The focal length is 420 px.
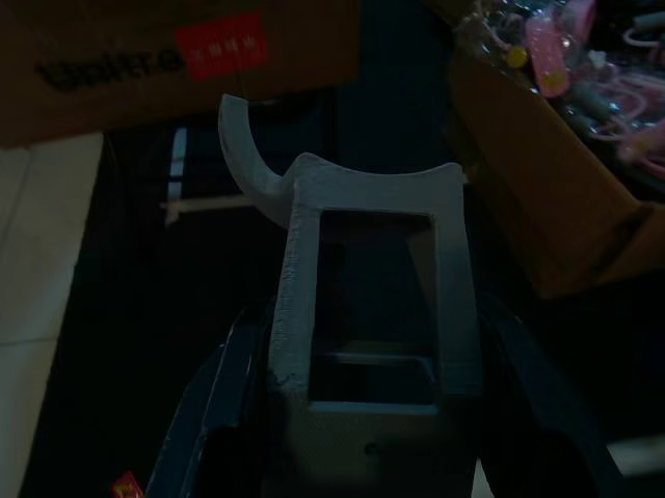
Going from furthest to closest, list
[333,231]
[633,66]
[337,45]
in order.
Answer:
[633,66] > [337,45] > [333,231]

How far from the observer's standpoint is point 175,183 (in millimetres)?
998

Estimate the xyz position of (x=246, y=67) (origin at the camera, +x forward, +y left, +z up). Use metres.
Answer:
(0.507, 0.104, 0.210)

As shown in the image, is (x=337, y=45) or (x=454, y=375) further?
(x=337, y=45)

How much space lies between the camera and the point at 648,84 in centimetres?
60.8

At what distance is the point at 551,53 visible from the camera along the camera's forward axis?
631 mm

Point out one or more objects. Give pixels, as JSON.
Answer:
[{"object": "grey plastic bracket", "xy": [369, 301]}]

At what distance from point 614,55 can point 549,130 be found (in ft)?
0.65

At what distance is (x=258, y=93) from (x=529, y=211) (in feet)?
1.64

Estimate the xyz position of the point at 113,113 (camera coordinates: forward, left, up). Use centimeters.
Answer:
(50.9, 26.5, 15.6)

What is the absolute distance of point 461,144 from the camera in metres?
0.93

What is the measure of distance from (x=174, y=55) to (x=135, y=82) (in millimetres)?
57

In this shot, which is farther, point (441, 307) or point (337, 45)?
point (337, 45)

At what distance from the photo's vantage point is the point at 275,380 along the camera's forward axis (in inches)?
2.84

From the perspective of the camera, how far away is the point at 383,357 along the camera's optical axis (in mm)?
86

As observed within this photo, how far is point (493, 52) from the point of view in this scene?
69.2 centimetres

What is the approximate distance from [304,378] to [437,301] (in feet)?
0.09

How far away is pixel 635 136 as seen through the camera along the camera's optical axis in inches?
22.52
